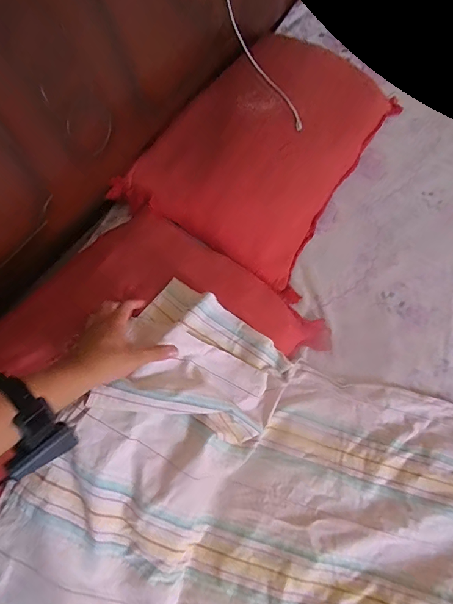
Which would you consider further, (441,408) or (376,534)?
(441,408)

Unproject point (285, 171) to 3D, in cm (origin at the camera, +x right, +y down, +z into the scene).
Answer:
(11.8, -26.1, 73.5)

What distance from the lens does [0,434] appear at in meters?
0.33

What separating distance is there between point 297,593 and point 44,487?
0.40 meters

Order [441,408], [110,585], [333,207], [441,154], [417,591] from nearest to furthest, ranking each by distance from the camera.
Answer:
[110,585], [417,591], [441,408], [333,207], [441,154]

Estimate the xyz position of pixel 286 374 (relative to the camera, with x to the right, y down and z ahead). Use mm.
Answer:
(104, 126, 641)

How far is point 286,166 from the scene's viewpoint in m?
0.73

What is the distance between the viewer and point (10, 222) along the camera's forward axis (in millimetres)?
574

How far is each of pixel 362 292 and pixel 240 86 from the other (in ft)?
1.63

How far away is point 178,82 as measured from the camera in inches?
31.15

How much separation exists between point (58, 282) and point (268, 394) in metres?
0.39

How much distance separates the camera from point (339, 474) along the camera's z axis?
61.7 cm

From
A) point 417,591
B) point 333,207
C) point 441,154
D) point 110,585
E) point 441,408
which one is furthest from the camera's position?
point 441,154

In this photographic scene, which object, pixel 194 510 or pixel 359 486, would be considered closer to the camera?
pixel 194 510

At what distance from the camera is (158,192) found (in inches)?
27.38

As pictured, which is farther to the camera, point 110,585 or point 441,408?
point 441,408

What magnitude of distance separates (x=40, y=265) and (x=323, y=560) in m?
0.68

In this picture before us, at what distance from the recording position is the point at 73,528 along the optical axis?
1.576ft

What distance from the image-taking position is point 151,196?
27.35 inches

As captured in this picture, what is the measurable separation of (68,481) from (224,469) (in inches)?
9.10

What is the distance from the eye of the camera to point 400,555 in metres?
0.58

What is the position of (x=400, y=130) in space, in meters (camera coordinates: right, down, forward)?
(0.435, -0.429, 0.916)

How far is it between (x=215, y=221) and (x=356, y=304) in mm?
333
